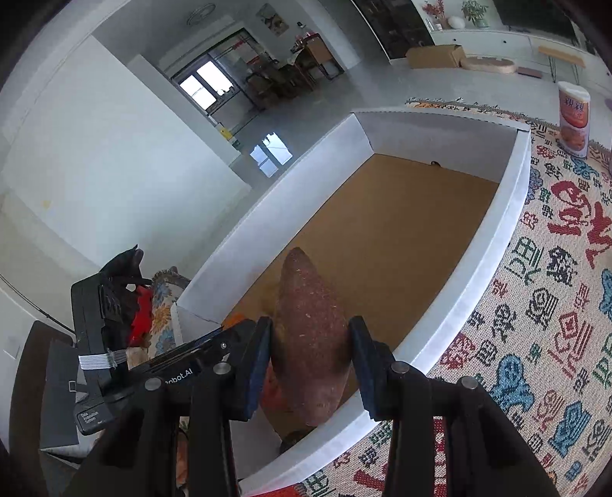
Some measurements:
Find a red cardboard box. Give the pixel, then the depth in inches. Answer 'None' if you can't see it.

None

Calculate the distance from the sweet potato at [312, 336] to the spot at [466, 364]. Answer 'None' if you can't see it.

Somewhere around 7.2 inches.

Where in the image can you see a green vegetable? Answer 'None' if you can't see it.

None

